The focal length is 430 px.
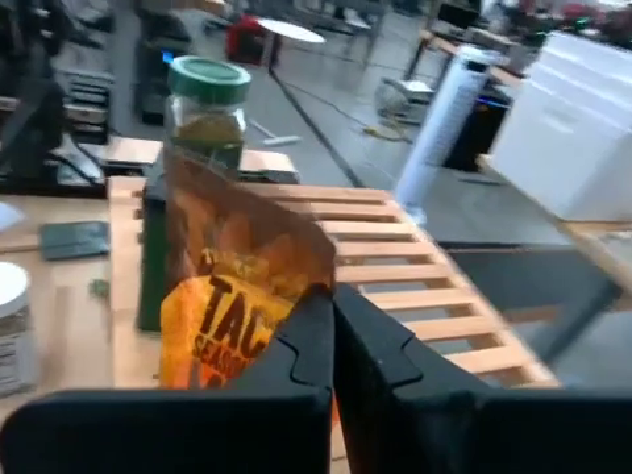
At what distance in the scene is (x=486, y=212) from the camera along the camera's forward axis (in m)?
2.787

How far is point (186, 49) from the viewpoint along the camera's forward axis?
2.357 m

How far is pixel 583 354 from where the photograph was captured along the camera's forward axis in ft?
6.111

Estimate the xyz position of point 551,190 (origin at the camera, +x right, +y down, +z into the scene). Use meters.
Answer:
(0.522, -0.104, 0.985)

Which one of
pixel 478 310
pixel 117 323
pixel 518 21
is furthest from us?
pixel 518 21

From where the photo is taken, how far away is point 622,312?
2246 millimetres

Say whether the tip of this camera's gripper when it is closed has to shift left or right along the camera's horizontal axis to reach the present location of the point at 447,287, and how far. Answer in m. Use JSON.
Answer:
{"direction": "right", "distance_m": 0.096}

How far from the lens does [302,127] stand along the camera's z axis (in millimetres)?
3081

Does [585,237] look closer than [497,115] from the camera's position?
Yes

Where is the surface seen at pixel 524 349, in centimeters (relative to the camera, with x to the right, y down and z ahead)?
(13.7, 7.4, 29.1)

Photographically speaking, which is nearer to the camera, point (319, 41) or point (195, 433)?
point (195, 433)

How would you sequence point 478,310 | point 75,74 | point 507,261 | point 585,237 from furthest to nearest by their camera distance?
point 507,261
point 585,237
point 75,74
point 478,310

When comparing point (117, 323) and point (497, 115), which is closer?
point (117, 323)

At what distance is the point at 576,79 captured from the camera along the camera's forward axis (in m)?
0.895

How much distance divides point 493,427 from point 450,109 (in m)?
2.202

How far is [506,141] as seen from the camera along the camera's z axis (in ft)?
3.506

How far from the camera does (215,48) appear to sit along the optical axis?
3555 millimetres

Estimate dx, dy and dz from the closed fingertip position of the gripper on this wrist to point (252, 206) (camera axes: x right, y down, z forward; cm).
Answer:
(-2.2, -2.7, 1.4)

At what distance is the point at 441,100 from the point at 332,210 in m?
1.903

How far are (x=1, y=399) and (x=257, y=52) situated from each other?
373.4cm

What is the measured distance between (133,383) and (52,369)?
0.222 m

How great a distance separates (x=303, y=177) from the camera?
2487 millimetres

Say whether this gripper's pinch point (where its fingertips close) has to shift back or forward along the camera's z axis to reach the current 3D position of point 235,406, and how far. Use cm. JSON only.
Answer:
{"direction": "back", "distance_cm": 7.5}

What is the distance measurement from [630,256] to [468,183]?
2.285m

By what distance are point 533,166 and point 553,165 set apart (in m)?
0.049

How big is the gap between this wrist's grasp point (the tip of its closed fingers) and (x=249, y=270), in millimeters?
29

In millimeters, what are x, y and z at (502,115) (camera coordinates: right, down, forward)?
(1249, -821, 2957)
